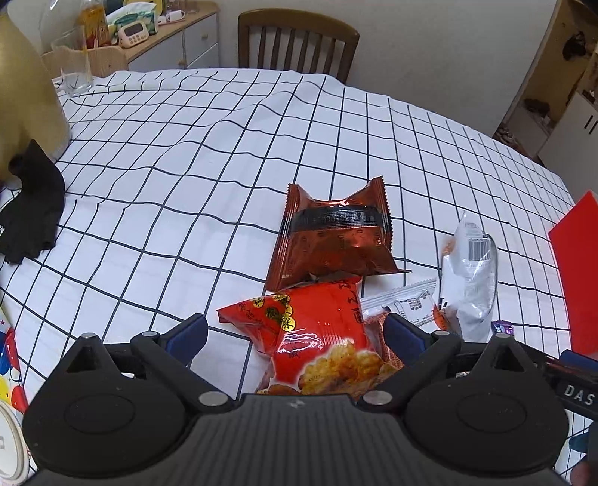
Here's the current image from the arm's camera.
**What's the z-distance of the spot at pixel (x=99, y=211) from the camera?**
21.0 cm

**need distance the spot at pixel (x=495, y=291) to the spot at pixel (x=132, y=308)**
26.9 cm

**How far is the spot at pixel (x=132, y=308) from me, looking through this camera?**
17.1 cm

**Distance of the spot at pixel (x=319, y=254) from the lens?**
17.2 cm

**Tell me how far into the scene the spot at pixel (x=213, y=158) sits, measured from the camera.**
25.8 cm

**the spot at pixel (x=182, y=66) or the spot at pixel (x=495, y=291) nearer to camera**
the spot at pixel (x=495, y=291)

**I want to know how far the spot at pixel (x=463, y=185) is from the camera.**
28.8 cm

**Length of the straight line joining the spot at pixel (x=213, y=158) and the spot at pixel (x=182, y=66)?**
58.3 cm

